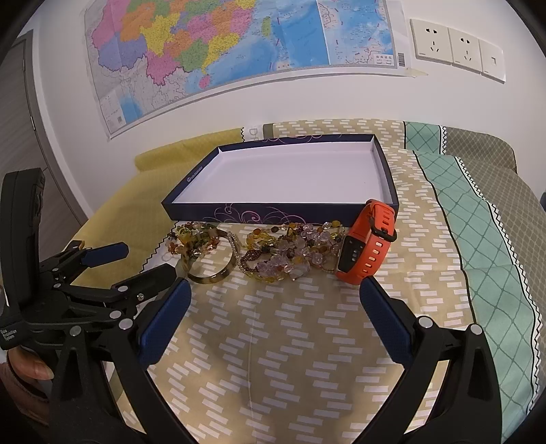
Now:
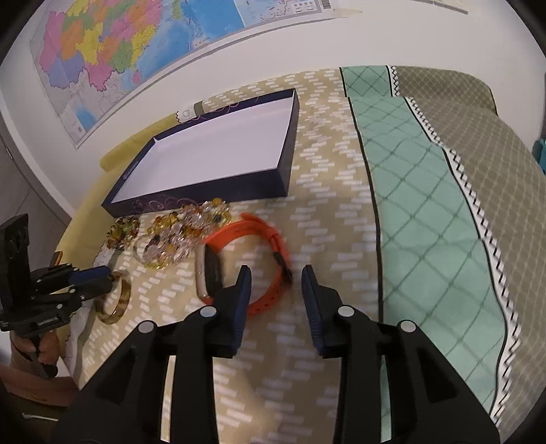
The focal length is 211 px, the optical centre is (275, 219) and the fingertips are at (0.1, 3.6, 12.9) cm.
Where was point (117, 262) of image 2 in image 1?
[193, 269]
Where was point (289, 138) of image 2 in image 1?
[389, 180]
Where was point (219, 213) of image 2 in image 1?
[340, 235]
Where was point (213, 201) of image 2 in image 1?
[332, 223]
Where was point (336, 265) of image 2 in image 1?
[442, 278]
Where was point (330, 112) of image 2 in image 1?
[402, 162]
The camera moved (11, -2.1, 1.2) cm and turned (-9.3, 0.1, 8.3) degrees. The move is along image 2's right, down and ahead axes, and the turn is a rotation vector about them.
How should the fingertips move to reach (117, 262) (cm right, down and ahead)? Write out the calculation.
In image 1: (193, 269)
Lens distortion: too large to triangulate
Estimated depth ≈ 20.1 cm
Right of the camera ≈ -19.3 cm
Down from the camera ≈ 5.3 cm
From the fingertips = (right, down, depth) − fingertips = (-19.3, 5.3, 20.1) − (0.1, 3.6, 12.9) = (-19.4, 1.7, 7.2) cm
Would closing now pinch that exact spot? no
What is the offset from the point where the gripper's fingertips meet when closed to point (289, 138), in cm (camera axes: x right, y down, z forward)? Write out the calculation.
In image 1: (389, 180)
Lens distortion: too large to triangulate
Estimated depth ≈ 19.5 cm
Right of the camera ≈ 1.4 cm
Down from the camera ≈ -8.0 cm
From the fingertips = (right, down, depth) − fingertips = (1.4, -8.0, 19.5) − (0.1, 3.6, 12.9) = (1.3, -11.6, 6.6) cm
Would closing now pinch that exact spot? no
